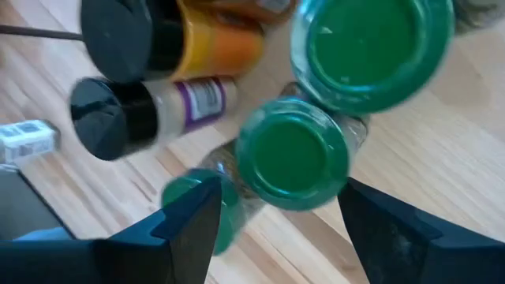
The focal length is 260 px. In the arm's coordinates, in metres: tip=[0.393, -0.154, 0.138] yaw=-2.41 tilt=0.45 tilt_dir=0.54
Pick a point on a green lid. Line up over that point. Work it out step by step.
Green lid: pixel (293, 162)
Where the gripper would land: (282, 185)
Gap right in the image ≈ 0.007 m
Gap up in the image ≈ 0.015 m
Image right, in the arm's axes = (cos(yaw), sin(yaw)) = (cos(-2.41), sin(-2.41)) = (-0.744, -0.668)
Image up, in the arm's axes = (-sin(yaw), cos(yaw)) = (0.668, -0.744)
Move = gap right × image right + gap up × image up = 0.007 × (-0.744, -0.668) + 0.015 × (0.668, -0.744) = (0.005, -0.016) m
New position = tip + move = (0.393, -0.154) + (0.005, -0.016) = (0.398, -0.170) m
Length of the move = √(0.005² + (-0.016)²) = 0.017 m
Already lined up (within 0.02 m)? 0.017 < 0.02, so yes
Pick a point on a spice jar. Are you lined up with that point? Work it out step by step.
Spice jar: pixel (134, 115)
Where the gripper would land: (282, 185)
Gap right in the image ≈ -0.081 m
Gap up in the image ≈ 0.025 m
Image right, in the arm's axes = (cos(yaw), sin(yaw)) = (cos(-2.41), sin(-2.41)) = (-0.744, -0.668)
Image up, in the arm's axes = (-sin(yaw), cos(yaw)) = (0.668, -0.744)
Move = gap right × image right + gap up × image up = -0.081 × (-0.744, -0.668) + 0.025 × (0.668, -0.744) = (0.077, 0.036) m
New position = tip + move = (0.393, -0.154) + (0.077, 0.036) = (0.470, -0.118) m
Length of the move = √(0.077² + 0.036²) = 0.085 m
Lined up (within 0.02 m)? 0.085 ≥ 0.02, so no
